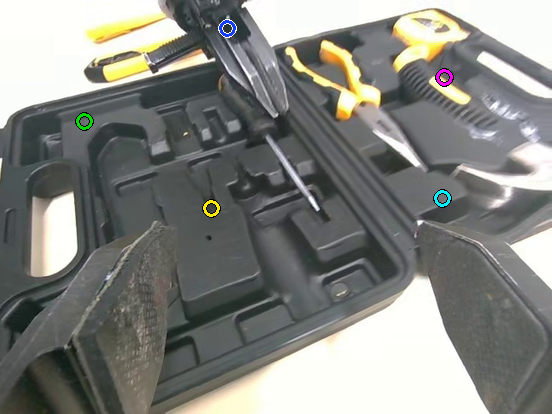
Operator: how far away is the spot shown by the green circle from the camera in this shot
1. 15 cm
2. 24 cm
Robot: 2
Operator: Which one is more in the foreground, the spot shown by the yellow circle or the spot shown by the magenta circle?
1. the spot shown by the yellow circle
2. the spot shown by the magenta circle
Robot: 1
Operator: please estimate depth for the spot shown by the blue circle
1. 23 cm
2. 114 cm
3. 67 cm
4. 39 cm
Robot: 1
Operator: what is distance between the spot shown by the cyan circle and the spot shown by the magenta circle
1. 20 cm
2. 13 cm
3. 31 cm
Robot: 2
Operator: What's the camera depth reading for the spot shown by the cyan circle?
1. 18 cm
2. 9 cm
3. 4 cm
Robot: 1
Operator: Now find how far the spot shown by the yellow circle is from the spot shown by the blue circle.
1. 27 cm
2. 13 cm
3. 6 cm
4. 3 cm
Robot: 2
